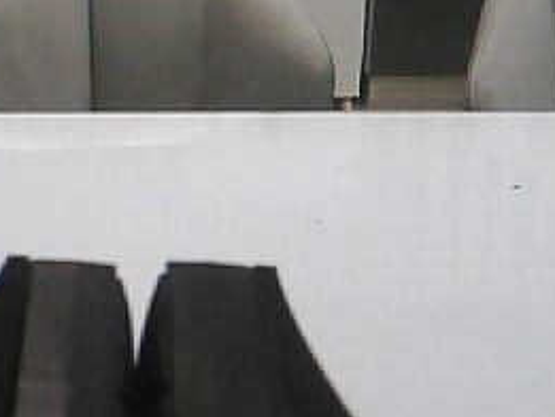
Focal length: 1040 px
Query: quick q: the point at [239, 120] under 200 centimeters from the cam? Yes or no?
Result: Yes.
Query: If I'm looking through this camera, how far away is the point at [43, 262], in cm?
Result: Roughly 12.2 centimeters.
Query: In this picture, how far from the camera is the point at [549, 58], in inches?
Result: Roughly 44.0 inches.
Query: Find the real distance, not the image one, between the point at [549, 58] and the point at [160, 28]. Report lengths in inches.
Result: Roughly 16.5 inches.
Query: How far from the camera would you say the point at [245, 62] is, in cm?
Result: Roughly 115.2 centimeters.
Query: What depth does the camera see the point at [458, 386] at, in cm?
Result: Roughly 52.8 centimeters.
